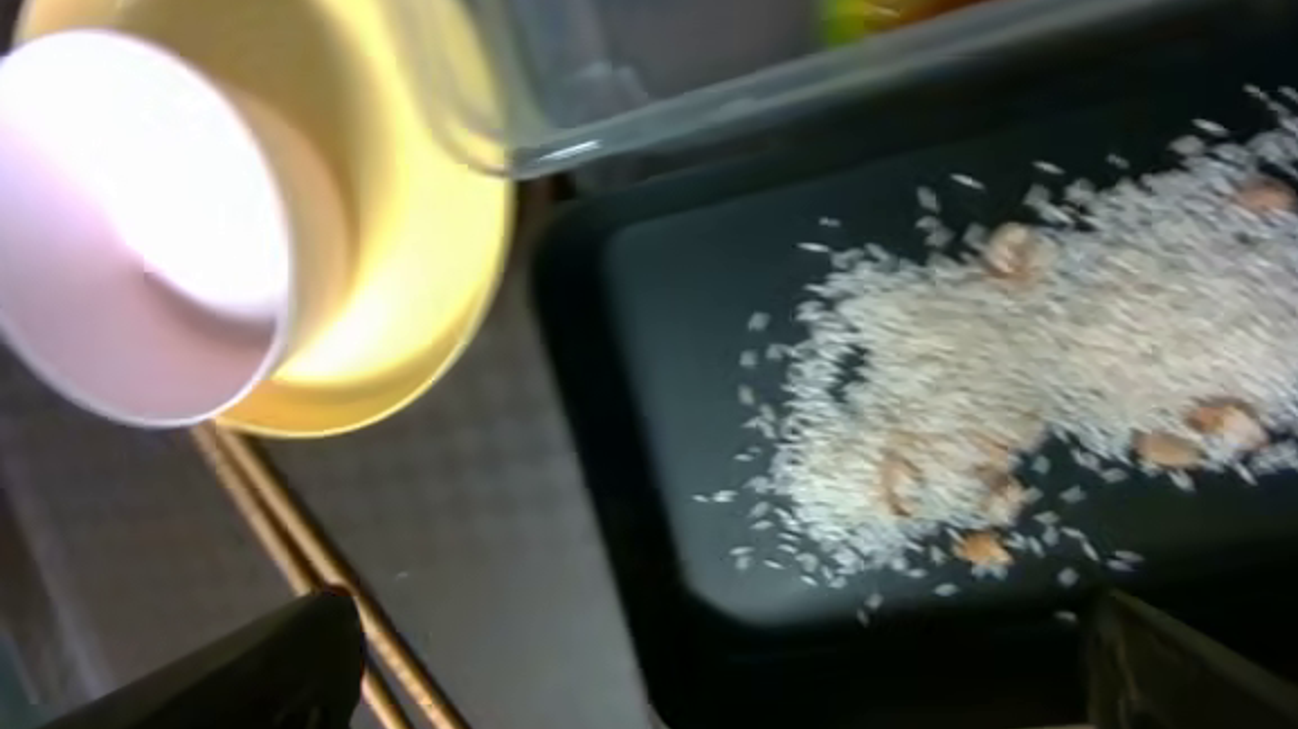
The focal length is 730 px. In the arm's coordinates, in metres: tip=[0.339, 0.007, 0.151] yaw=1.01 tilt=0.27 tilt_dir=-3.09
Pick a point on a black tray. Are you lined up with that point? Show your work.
Black tray: at (1287, 565)
Spot straight below the gripper: (789, 391)
Gap right in the picture ≈ 0.164 m
Gap up in the picture ≈ -0.052 m
Picture right, in the arm's axes = (cos(yaw), sin(yaw)) = (cos(1.01), sin(1.01)) = (0.532, 0.847)
Picture up, in the arm's axes = (-sin(yaw), cos(yaw)) = (-0.847, 0.532)
Move = gap right × picture right + gap up × picture up = 0.164 × (0.532, 0.847) + (-0.052) × (-0.847, 0.532) = (0.131, 0.111) m
Target = tip + move = (0.339, 0.007) + (0.131, 0.111) = (0.470, 0.118) m
Distance to move = √(0.131² + 0.111²) = 0.172 m
Lined up (within 0.02 m)? 0.172 ≥ 0.02, so no
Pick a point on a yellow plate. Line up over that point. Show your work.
Yellow plate: at (298, 41)
Spot straight below the gripper: (789, 391)
Gap right in the picture ≈ -0.170 m
Gap up in the picture ≈ 0.117 m
Picture right, in the arm's axes = (cos(yaw), sin(yaw)) = (cos(1.01), sin(1.01)) = (0.532, 0.847)
Picture up, in the arm's axes = (-sin(yaw), cos(yaw)) = (-0.847, 0.532)
Move = gap right × picture right + gap up × picture up = -0.170 × (0.532, 0.847) + 0.117 × (-0.847, 0.532) = (-0.190, -0.082) m
Target = tip + move = (0.339, 0.007) + (-0.190, -0.082) = (0.149, -0.075) m
Distance to move = √((-0.190)² + (-0.082)²) = 0.207 m
Lined up to begin with (within 0.02 m)? 0.207 ≥ 0.02, so no
